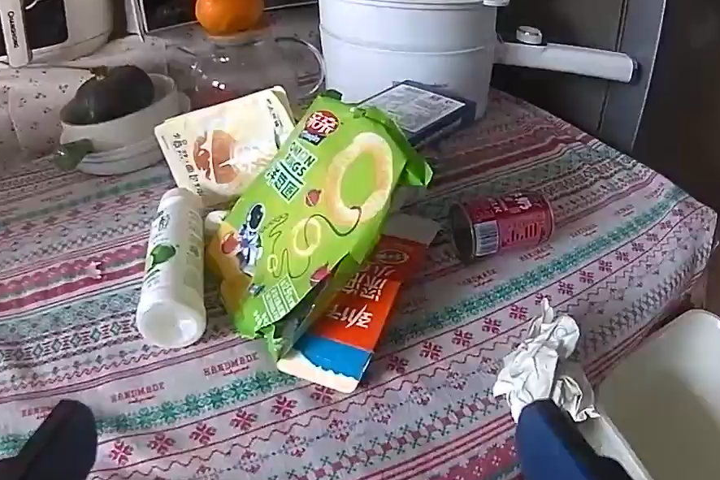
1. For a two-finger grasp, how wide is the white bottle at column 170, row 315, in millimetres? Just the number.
44
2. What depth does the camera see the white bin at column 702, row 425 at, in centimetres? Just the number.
42.3
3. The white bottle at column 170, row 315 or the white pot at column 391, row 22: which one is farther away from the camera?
white pot
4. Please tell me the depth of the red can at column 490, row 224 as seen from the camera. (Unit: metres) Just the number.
0.387
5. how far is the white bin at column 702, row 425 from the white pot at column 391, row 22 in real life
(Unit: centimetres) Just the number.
58.3
